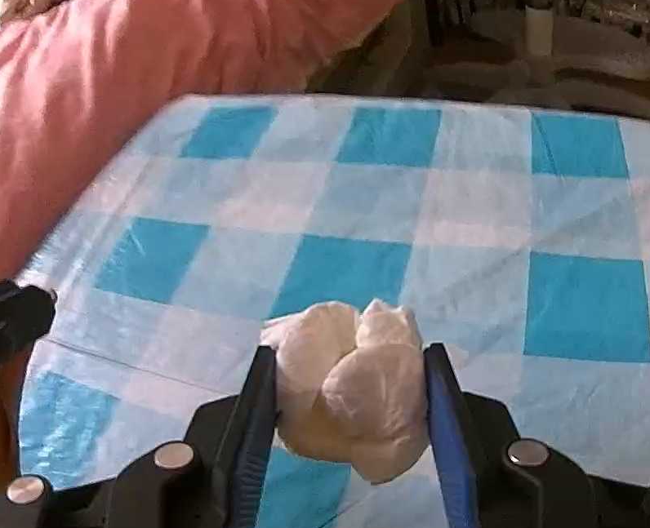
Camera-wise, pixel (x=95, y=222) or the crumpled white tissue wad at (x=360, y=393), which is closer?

The crumpled white tissue wad at (x=360, y=393) is in front.

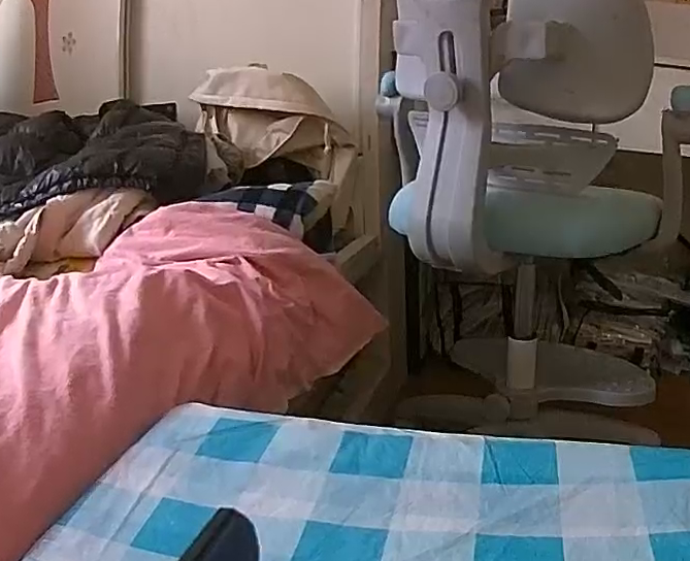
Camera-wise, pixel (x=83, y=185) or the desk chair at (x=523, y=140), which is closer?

The desk chair at (x=523, y=140) is in front.

